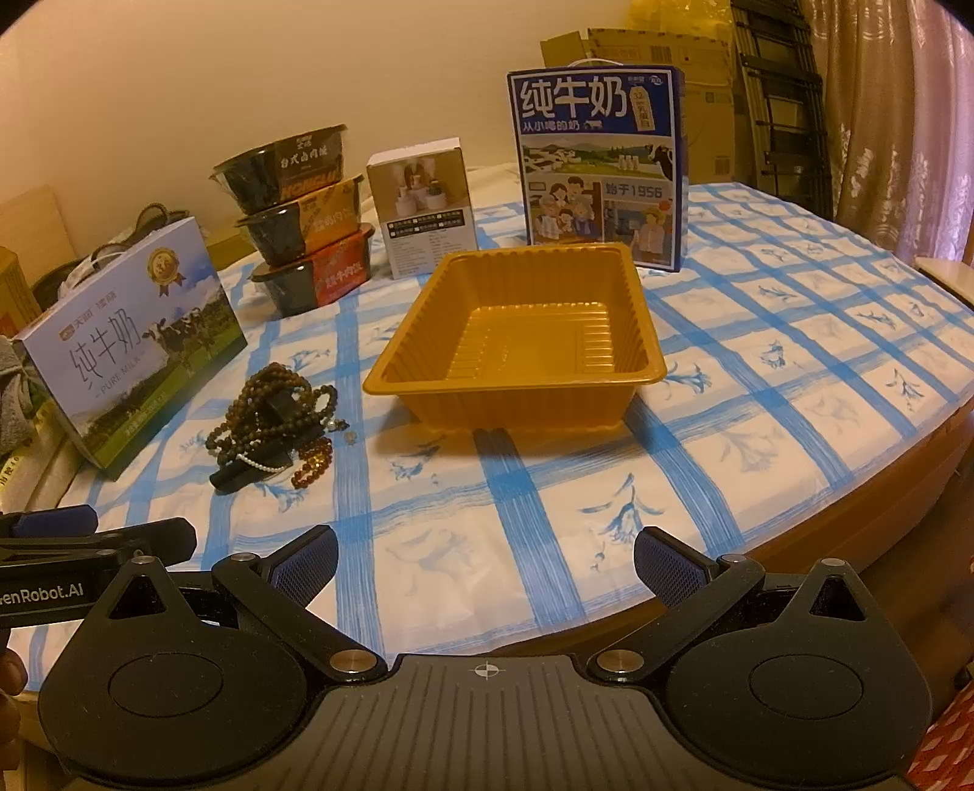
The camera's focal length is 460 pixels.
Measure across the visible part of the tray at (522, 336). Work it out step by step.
Physical size ≈ 21.3 cm
Edges: (387, 345), (655, 333)
Apparent size = √((655 − 387)² + (345 − 333)²) = 268 px
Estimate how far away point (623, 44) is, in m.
0.688
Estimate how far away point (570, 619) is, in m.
0.237
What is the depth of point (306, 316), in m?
0.598
